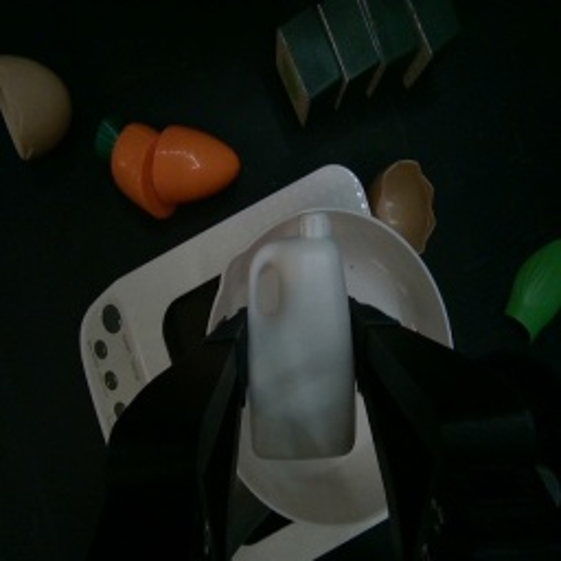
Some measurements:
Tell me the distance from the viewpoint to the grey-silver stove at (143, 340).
18.8 cm.

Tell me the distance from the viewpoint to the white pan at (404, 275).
16.5 cm.

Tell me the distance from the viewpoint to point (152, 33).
21.5 cm.

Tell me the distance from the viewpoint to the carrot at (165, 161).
18.8 cm.

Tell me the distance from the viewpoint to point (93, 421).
20.6 cm.

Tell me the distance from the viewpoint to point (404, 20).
18.5 cm.

